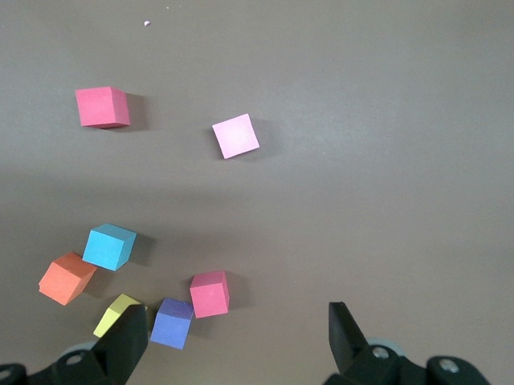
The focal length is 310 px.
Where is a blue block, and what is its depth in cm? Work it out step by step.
Position in the image: (109, 245)
Endpoints: (88, 239), (129, 253)
Size in pixels = sqrt((129 - 88)**2 + (253 - 239)**2) = 43 px
Physical size ~ 7.4 cm
Depth = focal length * physical size / size in pixels = 310 * 7.4 / 43 = 53.3 cm
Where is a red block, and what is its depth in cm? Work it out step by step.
Position in the image: (210, 289)
Endpoints: (206, 273), (213, 314)
Size in pixels = sqrt((213 - 206)**2 + (314 - 273)**2) = 42 px
Physical size ~ 7.9 cm
Depth = focal length * physical size / size in pixels = 310 * 7.9 / 42 = 58.3 cm
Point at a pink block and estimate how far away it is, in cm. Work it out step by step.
Position in the image: (102, 106)
Endpoints: (78, 110), (127, 105)
Size in pixels = sqrt((127 - 78)**2 + (110 - 105)**2) = 49 px
Physical size ~ 7.9 cm
Depth = focal length * physical size / size in pixels = 310 * 7.9 / 49 = 50.0 cm
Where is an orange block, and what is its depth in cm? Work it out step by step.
Position in the image: (68, 274)
Endpoints: (49, 267), (83, 288)
Size in pixels = sqrt((83 - 49)**2 + (288 - 267)**2) = 40 px
Physical size ~ 6.8 cm
Depth = focal length * physical size / size in pixels = 310 * 6.8 / 40 = 52.7 cm
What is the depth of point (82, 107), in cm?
50.9
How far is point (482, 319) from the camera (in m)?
0.626
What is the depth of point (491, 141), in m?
0.579
